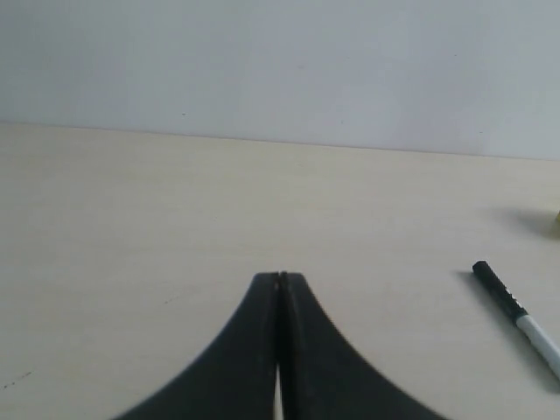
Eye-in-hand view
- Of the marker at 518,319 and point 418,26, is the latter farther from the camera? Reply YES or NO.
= YES.
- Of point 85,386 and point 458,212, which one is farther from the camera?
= point 458,212
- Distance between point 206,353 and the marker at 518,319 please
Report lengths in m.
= 0.402
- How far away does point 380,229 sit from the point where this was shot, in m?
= 0.508
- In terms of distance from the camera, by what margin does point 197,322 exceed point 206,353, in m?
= 0.277
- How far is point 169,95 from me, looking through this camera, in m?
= 0.646
